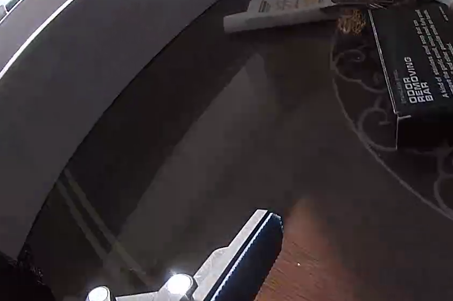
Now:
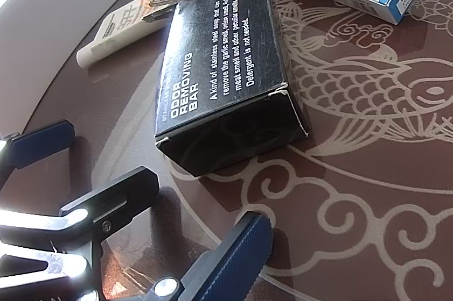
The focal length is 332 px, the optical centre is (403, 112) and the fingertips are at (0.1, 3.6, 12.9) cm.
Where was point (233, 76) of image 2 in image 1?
out of view
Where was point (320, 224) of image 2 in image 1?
out of view
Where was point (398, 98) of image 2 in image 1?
out of view
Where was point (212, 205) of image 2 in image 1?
[410, 169]
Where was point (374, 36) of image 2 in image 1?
out of view
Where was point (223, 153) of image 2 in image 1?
[431, 135]
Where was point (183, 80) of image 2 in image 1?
[411, 76]
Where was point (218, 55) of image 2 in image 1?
[436, 65]
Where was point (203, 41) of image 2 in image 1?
[415, 50]
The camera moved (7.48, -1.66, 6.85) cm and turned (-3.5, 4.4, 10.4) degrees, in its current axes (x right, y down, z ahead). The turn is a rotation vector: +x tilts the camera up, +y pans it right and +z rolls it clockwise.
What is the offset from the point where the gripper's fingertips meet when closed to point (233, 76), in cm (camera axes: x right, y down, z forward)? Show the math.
Same point in image 1: out of view, so can't triangulate
Depth ≈ 11.5 cm
Right of the camera ≈ -6.5 cm
Down from the camera ≈ -1.4 cm
From the fingertips = (right, down, depth) − fingertips = (-6.5, -1.4, 11.5) − (0.1, 3.6, 12.9) = (-6.6, -5.0, -1.4) cm
Between the fingers? no
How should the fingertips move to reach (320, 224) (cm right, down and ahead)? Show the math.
Same point in image 1: out of view, so can't triangulate
Depth ≈ 11.4 cm
Right of the camera ≈ -3.0 cm
Down from the camera ≈ 4.1 cm
From the fingertips = (right, down, depth) − fingertips = (-3.0, 4.1, 11.4) − (0.1, 3.6, 12.9) = (-3.1, 0.5, -1.5) cm
Between the fingers? maybe
